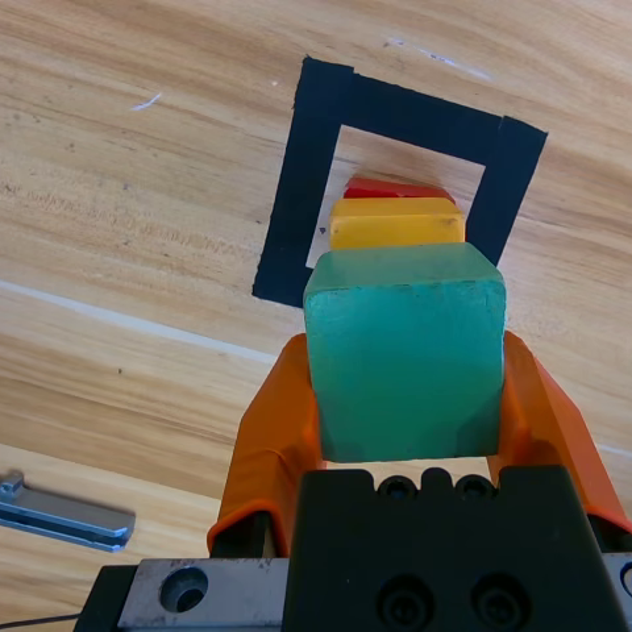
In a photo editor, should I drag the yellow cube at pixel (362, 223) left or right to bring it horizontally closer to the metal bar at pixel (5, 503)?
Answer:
left
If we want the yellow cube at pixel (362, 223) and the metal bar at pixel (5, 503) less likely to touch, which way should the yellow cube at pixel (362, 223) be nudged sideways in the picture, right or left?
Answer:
right
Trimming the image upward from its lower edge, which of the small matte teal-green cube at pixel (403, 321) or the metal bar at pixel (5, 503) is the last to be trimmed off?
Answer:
the small matte teal-green cube
